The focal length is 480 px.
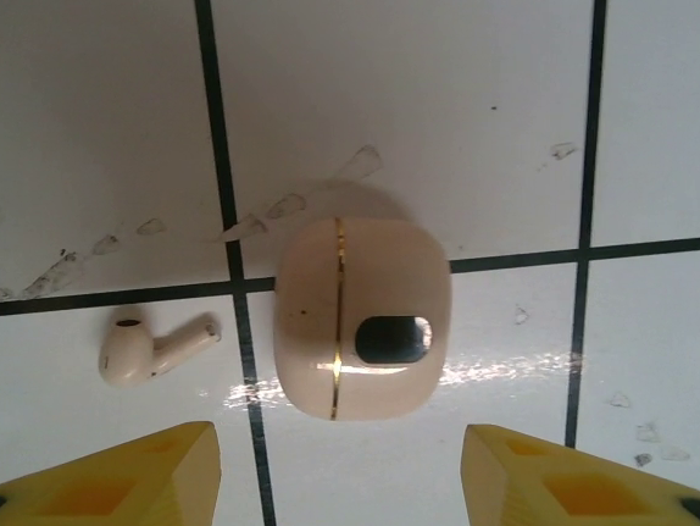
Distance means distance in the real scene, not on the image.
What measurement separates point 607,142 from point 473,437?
0.309 feet

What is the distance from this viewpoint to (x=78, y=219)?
12.3 centimetres

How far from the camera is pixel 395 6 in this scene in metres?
0.119

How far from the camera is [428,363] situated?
12.1cm

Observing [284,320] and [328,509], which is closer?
[284,320]

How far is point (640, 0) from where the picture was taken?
0.126 meters

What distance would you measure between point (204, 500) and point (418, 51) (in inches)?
4.38

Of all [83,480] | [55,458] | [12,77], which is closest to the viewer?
[83,480]

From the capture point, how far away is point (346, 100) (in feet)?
0.406

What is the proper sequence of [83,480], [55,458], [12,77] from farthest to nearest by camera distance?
[55,458], [12,77], [83,480]

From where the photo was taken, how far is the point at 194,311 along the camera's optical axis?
13.2 centimetres

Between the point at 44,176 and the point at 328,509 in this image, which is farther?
the point at 328,509

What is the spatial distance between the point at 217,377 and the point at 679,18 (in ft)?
0.517

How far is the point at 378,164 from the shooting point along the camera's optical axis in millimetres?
129

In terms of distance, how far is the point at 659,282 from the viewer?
147mm

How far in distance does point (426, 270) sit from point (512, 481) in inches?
2.22

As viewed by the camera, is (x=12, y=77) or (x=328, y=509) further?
(x=328, y=509)

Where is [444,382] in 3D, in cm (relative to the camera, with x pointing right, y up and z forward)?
(2.9, -3.6, 14.7)

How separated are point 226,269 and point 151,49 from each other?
5.7cm

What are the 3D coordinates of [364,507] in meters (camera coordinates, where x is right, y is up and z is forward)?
(0.005, -0.080, 0.156)

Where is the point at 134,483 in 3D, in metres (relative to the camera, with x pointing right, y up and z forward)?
(-0.030, -0.031, 0.066)

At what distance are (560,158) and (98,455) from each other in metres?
0.129

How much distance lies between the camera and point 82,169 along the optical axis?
0.394 ft
